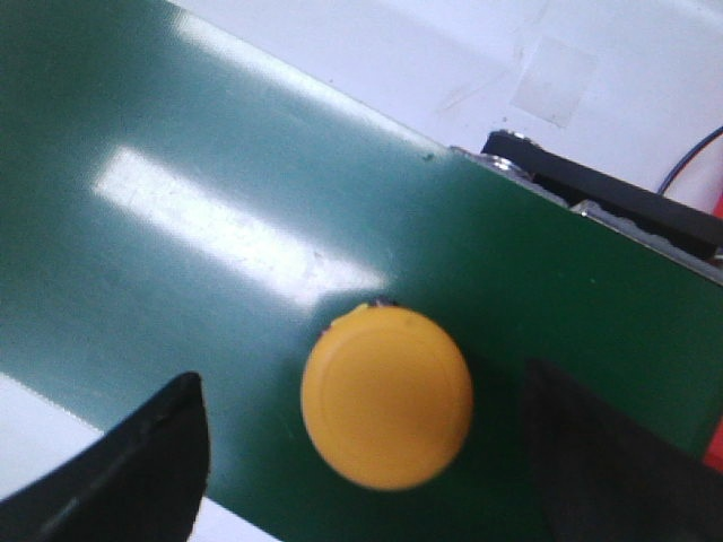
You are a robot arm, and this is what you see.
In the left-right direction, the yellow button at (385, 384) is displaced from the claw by 4 millimetres right.
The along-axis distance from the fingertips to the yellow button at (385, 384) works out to 27 millimetres.
